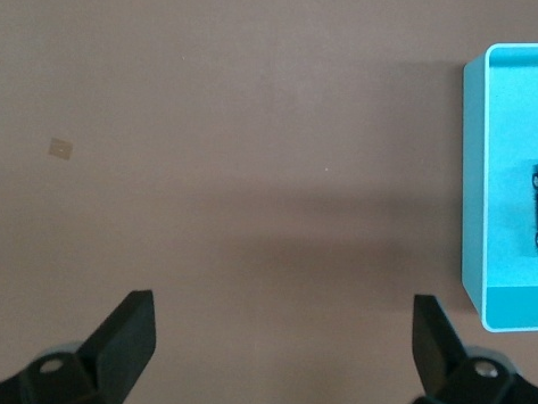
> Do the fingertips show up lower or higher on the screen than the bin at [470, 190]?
lower
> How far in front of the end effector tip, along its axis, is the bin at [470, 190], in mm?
around 373 mm
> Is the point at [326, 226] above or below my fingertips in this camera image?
above
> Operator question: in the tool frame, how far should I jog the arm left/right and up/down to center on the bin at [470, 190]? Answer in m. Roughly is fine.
0.20 m to the right and 0.04 m down
